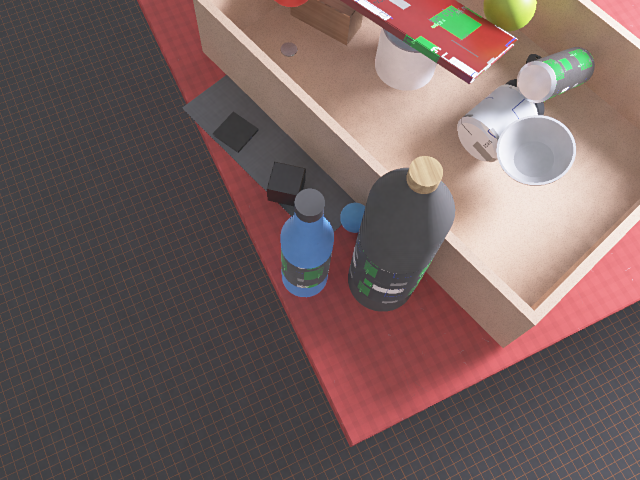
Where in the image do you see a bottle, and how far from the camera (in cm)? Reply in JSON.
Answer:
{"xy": [306, 246], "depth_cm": 72.3}

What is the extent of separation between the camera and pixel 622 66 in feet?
3.049

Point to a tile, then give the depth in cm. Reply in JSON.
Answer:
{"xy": [235, 132], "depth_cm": 94.6}

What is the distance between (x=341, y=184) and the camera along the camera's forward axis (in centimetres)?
92.0

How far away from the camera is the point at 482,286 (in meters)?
0.786

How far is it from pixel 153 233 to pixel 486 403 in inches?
33.91

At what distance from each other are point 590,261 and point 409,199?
28.7cm

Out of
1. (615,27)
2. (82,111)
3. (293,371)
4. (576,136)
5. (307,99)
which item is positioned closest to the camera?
(307,99)

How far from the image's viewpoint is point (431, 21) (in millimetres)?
878

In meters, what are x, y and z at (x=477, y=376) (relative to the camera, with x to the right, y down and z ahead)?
(0.197, 0.171, 0.844)

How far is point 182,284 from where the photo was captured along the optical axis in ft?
5.136

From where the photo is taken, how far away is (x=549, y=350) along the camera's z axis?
1.546m

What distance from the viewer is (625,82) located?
0.944 metres

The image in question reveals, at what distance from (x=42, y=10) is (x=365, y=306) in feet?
4.722

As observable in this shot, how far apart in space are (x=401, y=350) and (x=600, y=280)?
0.287 metres

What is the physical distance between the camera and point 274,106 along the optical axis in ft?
3.026

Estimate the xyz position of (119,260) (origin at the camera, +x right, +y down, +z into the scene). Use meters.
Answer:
(-0.469, 0.048, 1.580)

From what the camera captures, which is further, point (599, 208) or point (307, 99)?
point (599, 208)

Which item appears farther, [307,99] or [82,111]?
[82,111]
